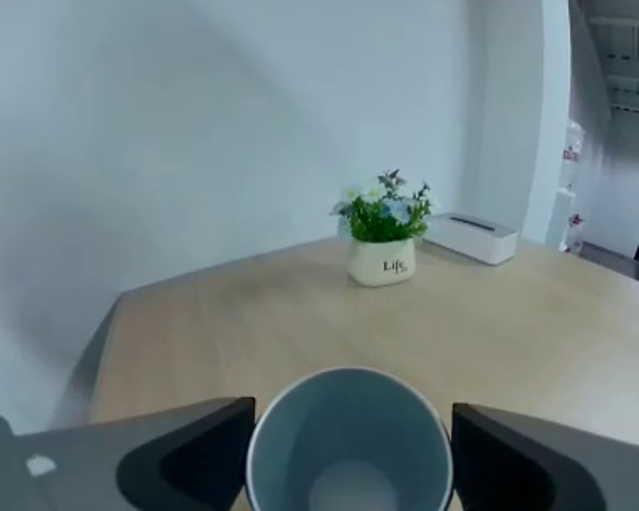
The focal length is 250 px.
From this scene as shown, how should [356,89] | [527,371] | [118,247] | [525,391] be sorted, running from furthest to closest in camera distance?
[356,89] → [118,247] → [527,371] → [525,391]

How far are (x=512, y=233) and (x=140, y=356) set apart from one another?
747mm

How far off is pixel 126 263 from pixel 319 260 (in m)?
0.42

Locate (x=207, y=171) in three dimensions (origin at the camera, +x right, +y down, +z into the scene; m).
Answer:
(-0.242, -0.181, 0.523)

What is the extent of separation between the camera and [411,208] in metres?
0.38

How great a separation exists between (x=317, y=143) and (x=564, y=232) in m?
1.75

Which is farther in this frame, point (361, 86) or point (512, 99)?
point (512, 99)

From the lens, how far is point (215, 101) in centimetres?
48.4

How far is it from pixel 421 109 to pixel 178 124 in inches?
27.78

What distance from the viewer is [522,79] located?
720 mm

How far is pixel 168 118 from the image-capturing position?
17.82 inches

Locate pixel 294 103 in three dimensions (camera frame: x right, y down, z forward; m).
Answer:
(-0.065, -0.360, 0.562)

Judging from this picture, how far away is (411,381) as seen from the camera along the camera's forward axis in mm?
244

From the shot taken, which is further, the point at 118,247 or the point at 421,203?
the point at 118,247

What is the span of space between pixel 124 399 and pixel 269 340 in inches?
7.77

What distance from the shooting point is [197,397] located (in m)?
0.24

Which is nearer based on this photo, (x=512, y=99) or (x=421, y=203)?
(x=421, y=203)

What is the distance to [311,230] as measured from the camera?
0.69 m

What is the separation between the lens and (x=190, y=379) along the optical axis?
27.0 cm

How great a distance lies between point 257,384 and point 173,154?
473 millimetres

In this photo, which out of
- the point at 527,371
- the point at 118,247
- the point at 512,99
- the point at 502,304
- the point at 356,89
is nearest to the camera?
the point at 527,371

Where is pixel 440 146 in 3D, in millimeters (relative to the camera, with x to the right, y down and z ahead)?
(429, -407, 833)

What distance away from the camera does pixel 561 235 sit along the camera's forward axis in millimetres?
1256
